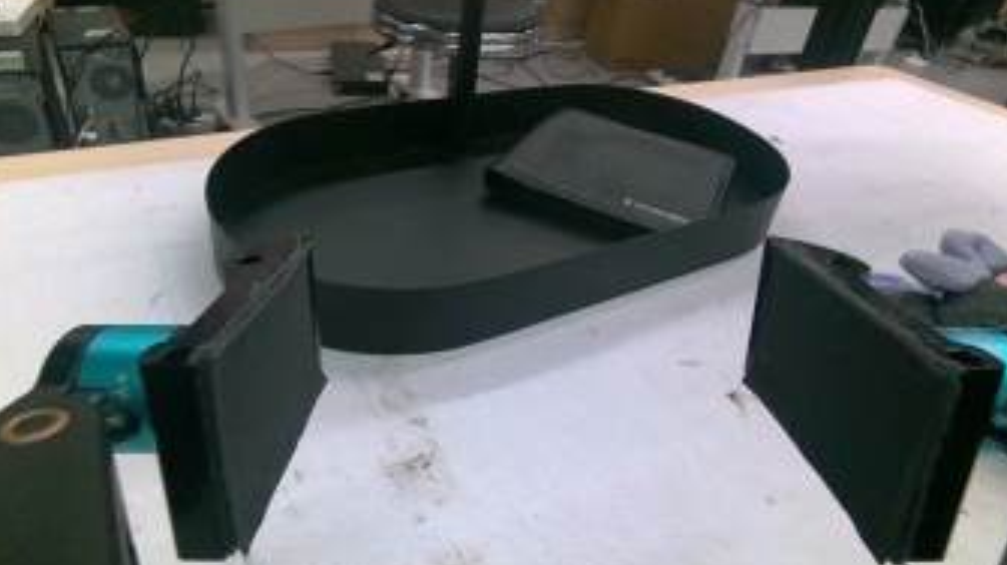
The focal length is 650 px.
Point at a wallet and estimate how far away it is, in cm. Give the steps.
Location: (620, 175)
Edges: (515, 145), (720, 205)
Apparent size = sqrt((720 - 515)^2 + (205 - 145)^2) = 214 px
True size: about 10.8 cm
Depth = focal length * true size / apparent size = 650 * 10.8 / 214 = 32.8 cm
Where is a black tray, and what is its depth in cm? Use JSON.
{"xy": [449, 265], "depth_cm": 28.1}
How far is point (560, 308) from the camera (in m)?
0.26
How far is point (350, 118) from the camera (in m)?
0.33
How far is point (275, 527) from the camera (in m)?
0.17
